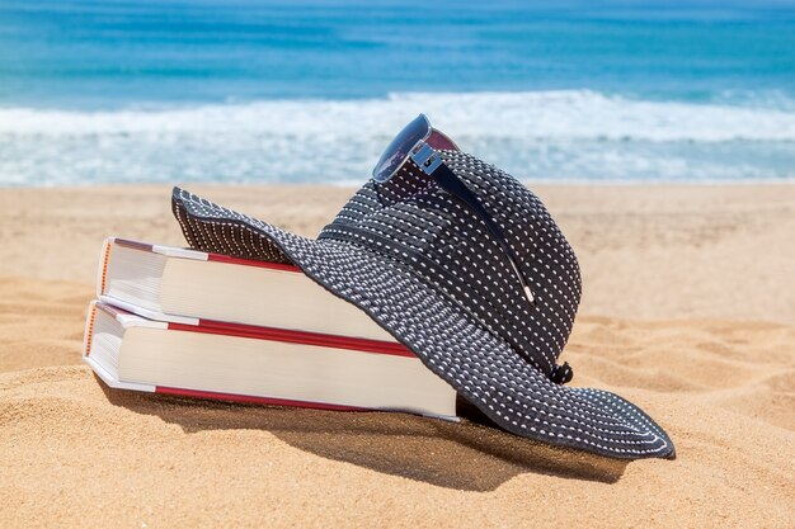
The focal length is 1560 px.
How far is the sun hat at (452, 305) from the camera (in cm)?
107.2
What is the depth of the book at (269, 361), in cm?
105.3
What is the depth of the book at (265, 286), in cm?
104.0
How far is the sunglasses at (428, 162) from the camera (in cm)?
108.9
